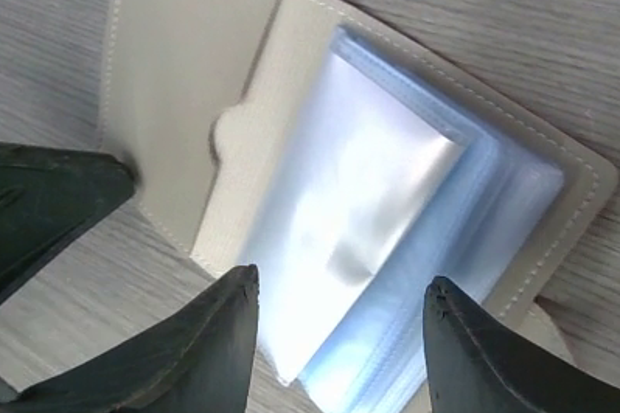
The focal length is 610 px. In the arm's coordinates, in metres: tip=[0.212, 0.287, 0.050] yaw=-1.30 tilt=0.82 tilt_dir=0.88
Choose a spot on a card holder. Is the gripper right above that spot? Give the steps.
Card holder: pixel (216, 38)
Going straight down, the gripper lands at: (364, 273)
Gap right in the picture: about -0.059 m
Gap up in the picture: about 0.062 m
Picture right, in the arm's axes = (cos(yaw), sin(yaw)) = (cos(-1.30), sin(-1.30)) = (0.267, -0.964)
Picture up, in the arm's axes = (-sin(yaw), cos(yaw)) = (0.964, 0.267)
Move = gap right * picture right + gap up * picture up = -0.059 * (0.267, -0.964) + 0.062 * (0.964, 0.267) = (0.044, 0.073) m
New position = tip + move = (0.212, 0.287) + (0.044, 0.073) = (0.256, 0.360) m
Distance to move = sqrt(0.044^2 + 0.073^2) = 0.085 m
Lined up (within 0.02 m)? 0.085 >= 0.02, so no
